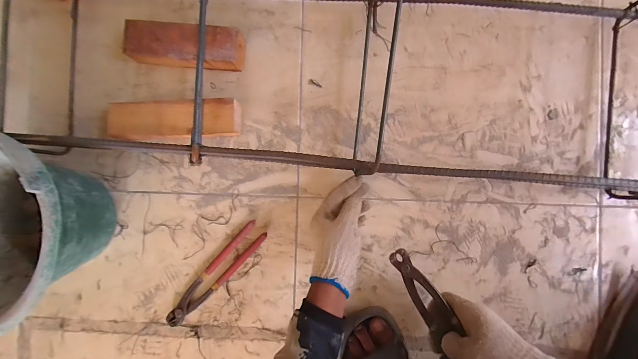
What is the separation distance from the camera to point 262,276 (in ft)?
1.605

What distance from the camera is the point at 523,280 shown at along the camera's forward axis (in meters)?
0.461

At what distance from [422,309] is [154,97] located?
1.885 ft

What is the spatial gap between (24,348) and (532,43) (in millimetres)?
1062

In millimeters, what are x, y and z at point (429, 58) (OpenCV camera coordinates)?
(193, -212, 479)

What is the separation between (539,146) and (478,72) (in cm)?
16.3

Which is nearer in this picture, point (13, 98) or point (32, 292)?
point (32, 292)

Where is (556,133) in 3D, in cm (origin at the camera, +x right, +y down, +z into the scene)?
(40.0, -7.8, 46.3)

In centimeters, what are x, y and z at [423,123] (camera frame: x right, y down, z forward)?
(18.2, -9.8, 47.6)

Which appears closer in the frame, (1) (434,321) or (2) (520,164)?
(1) (434,321)

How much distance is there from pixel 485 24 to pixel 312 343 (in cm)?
56.7

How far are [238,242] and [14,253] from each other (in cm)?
38.0

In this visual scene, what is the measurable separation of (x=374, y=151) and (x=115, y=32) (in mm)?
537

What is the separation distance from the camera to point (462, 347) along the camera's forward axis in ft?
1.095

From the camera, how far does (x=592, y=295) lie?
45.3 cm

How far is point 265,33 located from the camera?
19.62 inches

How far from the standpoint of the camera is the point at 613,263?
454 millimetres

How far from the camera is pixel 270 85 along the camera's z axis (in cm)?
49.8

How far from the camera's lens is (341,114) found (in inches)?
19.10

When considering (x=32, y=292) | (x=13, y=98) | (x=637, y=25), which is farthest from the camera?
(x=13, y=98)

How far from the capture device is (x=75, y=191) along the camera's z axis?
1.378 feet

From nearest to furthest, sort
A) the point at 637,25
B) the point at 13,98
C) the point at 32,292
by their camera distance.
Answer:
the point at 32,292 → the point at 637,25 → the point at 13,98

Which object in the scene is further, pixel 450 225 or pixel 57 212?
pixel 450 225
